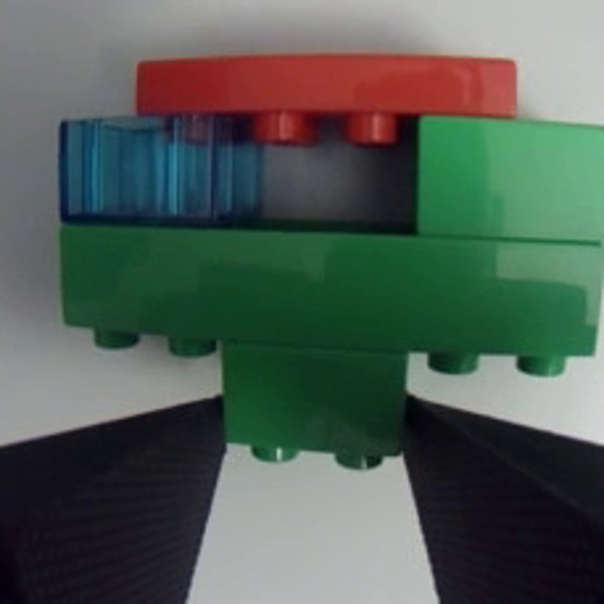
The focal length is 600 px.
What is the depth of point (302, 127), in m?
0.092
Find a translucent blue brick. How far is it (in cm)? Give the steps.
Location: (149, 167)
Endpoints: (159, 117), (159, 220)
Size in the image = 220 - 117 = 103 px
True size ≈ 1.7 cm
Depth = focal length × true size / size in the image = 600 × 1.7 / 103 = 9.9 cm
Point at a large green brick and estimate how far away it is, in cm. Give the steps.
Location: (259, 286)
Endpoints: (329, 346), (332, 233)
Size in the image = √((332 - 329)² + (346 - 233)²) = 113 px
True size ≈ 1.7 cm
Depth = focal length × true size / size in the image = 600 × 1.7 / 113 = 9.0 cm
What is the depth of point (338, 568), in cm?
13.6
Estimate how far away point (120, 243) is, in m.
0.093
